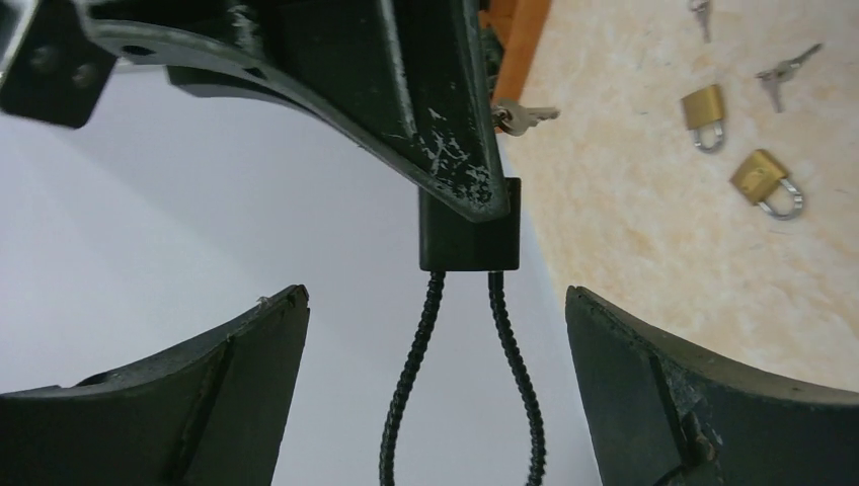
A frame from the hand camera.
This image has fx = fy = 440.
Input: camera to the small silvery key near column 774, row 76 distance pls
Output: Roughly 33.8 cm from the viewpoint.
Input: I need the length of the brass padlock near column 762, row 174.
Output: 5.7 cm or so.
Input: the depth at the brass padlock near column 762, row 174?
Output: Approximately 35.1 cm.
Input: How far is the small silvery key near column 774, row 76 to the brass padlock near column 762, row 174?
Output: ~7.6 cm
